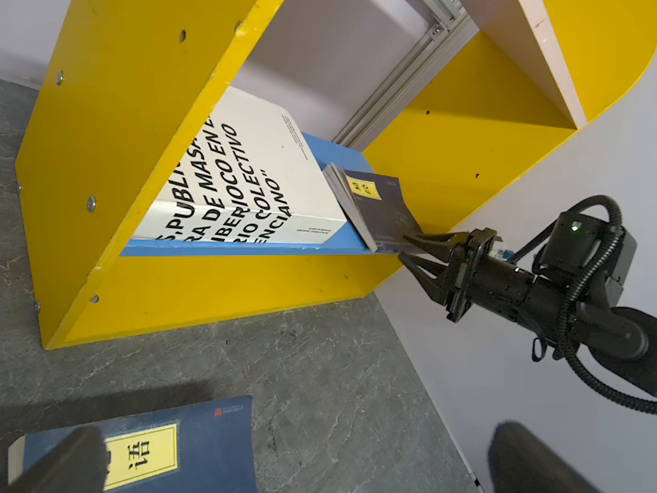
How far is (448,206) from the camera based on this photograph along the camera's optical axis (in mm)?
618

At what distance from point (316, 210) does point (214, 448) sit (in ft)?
0.72

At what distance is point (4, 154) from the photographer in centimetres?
37.4

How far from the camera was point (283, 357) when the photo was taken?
1.629ft

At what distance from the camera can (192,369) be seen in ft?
1.31

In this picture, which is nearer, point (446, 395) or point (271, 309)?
point (271, 309)

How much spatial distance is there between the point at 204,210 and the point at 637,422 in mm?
652

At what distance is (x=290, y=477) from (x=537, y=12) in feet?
1.44

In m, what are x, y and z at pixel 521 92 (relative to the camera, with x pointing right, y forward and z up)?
(0.262, 0.557, 0.199)

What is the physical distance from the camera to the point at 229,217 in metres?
0.29

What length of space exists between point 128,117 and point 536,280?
1.374ft

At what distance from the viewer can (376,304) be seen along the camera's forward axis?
0.73 metres

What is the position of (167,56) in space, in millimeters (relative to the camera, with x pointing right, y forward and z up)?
(-88, 199, 96)

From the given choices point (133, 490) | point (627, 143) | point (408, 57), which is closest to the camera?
point (133, 490)

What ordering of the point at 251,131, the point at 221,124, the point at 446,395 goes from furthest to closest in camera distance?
the point at 446,395 → the point at 251,131 → the point at 221,124

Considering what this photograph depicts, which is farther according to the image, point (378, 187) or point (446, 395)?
point (446, 395)

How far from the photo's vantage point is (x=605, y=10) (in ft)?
1.65

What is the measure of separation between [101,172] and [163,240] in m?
0.06

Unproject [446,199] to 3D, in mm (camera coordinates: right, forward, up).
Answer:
(178, 620, 68)

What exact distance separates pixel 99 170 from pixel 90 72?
0.07 metres

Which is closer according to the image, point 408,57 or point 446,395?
point 446,395

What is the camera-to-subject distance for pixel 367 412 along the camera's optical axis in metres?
0.55

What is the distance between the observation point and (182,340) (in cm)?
40.8
